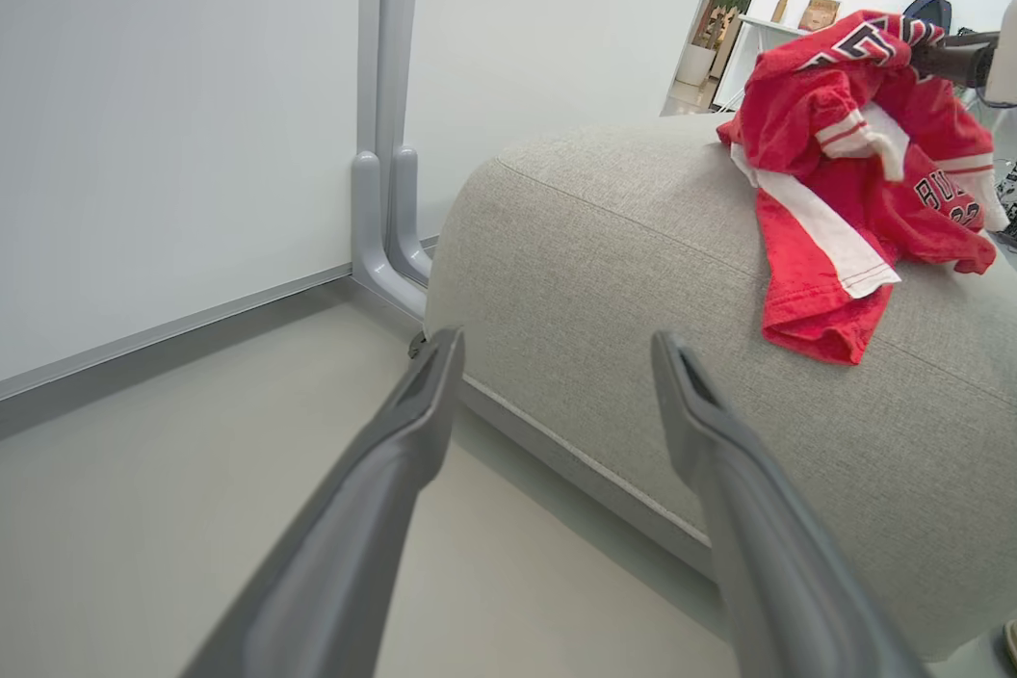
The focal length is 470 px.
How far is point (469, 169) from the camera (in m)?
0.83
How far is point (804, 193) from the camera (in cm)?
36.0
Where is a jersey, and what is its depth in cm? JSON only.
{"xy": [853, 138], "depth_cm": 32.8}
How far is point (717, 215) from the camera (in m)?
0.38
